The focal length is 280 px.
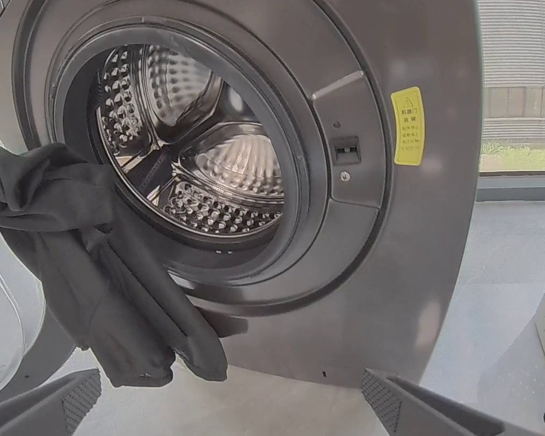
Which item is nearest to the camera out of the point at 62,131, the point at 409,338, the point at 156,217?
the point at 62,131

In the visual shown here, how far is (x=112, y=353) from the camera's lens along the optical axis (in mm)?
249

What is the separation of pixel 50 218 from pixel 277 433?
0.519 meters

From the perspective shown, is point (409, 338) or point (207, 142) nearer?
point (409, 338)

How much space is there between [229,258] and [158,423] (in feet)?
1.457

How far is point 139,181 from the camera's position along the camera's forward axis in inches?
20.12

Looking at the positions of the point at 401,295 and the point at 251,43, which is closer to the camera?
the point at 251,43

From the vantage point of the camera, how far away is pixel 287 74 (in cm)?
19.4

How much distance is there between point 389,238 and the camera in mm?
246

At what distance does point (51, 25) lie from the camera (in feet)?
0.625

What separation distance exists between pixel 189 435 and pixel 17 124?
2.109 ft

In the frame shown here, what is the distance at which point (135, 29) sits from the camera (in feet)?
0.605

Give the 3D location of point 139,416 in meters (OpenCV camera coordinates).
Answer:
(-0.290, 0.460, 0.499)

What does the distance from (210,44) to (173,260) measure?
29.7 cm

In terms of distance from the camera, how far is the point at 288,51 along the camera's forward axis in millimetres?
181

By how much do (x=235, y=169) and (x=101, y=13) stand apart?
43.9cm

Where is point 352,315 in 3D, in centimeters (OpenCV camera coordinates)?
(10.0, 11.8, 33.0)

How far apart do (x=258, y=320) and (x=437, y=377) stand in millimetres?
376

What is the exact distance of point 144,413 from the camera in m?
0.506

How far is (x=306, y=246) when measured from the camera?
291mm

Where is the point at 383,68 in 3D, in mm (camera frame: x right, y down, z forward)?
(74, -95, 166)

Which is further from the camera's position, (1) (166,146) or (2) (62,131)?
(1) (166,146)

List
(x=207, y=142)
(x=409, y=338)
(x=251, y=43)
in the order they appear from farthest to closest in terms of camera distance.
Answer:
1. (x=207, y=142)
2. (x=409, y=338)
3. (x=251, y=43)
